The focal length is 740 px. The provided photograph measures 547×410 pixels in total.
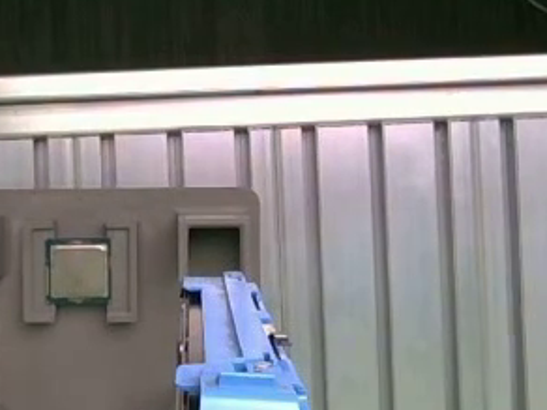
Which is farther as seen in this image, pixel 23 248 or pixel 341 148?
pixel 341 148

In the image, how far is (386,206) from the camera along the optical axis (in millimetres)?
451

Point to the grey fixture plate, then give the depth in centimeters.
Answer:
(79, 332), 42.5 centimeters

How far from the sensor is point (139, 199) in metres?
0.42

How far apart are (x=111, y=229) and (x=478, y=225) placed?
21.7 centimetres

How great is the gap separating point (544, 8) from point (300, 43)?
16.80 inches

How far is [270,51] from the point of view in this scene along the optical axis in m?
1.25

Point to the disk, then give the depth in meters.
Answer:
(238, 397), 0.131 meters

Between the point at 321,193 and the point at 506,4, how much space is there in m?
0.98

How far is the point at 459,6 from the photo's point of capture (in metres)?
1.28

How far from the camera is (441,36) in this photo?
1282 mm

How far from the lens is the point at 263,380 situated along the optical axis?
0.14 m

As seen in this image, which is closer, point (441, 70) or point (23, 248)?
point (23, 248)

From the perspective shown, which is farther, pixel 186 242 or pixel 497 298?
pixel 497 298

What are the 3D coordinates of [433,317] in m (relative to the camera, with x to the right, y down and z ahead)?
(0.094, 0.065, 0.460)

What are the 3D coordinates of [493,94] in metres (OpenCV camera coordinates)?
(0.131, -0.067, 0.455)

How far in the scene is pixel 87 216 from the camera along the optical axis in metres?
0.42

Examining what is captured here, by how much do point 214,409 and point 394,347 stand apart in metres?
0.34

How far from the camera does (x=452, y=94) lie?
45.2 cm
